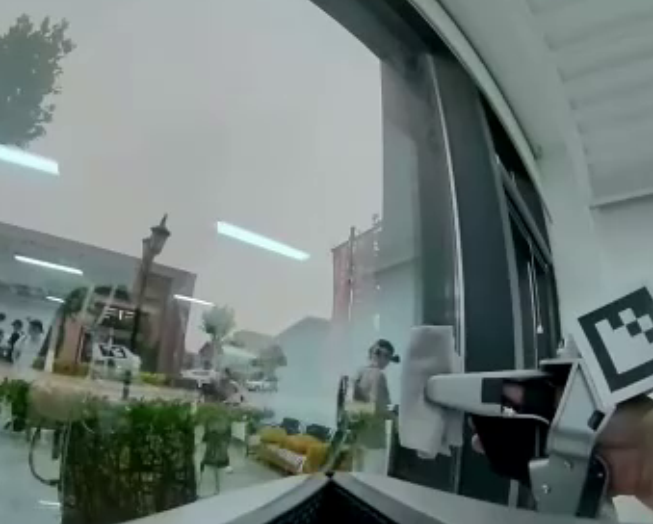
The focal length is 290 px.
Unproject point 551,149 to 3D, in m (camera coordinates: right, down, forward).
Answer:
(1.294, -0.723, 1.481)

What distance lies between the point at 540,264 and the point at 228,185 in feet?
4.413

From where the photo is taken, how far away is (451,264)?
71.9 cm

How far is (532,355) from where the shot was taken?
990mm

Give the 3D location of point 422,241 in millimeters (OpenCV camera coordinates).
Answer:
(274, -63, 826)

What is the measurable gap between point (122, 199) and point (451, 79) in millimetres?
1097

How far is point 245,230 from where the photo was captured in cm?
57.4

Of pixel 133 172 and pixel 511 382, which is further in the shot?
pixel 133 172

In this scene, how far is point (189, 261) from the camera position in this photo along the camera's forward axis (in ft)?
1.567

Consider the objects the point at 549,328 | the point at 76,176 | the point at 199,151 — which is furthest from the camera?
the point at 549,328

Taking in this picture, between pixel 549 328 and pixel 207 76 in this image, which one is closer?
pixel 207 76

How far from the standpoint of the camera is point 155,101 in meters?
0.550

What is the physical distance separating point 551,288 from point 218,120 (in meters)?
1.549

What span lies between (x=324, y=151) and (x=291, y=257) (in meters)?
0.343

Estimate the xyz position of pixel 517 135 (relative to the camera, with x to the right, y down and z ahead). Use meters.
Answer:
(0.806, -0.578, 1.137)

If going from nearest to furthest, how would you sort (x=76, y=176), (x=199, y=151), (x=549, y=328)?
(x=76, y=176) < (x=199, y=151) < (x=549, y=328)

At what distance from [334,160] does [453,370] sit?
0.677 m

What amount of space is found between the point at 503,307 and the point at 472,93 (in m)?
0.737

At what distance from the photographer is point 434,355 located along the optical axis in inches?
9.57

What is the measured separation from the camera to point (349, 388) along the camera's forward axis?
1.805ft

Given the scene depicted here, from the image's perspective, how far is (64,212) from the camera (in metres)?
0.378

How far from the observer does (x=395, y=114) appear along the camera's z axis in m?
1.044

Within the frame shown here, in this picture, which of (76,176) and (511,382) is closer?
(511,382)
